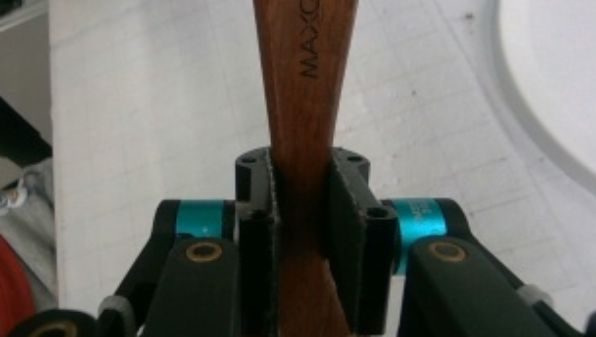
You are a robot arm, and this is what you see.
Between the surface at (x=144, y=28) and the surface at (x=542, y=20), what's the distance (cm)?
23
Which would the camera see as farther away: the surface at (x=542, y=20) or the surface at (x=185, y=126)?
surface at (x=185, y=126)
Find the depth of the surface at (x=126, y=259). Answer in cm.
22
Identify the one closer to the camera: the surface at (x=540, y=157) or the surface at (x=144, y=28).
surface at (x=540, y=157)
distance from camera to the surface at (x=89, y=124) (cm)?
26
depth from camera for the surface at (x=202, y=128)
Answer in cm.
24
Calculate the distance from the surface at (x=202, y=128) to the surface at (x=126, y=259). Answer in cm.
8
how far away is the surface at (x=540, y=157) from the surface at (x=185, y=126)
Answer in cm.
18
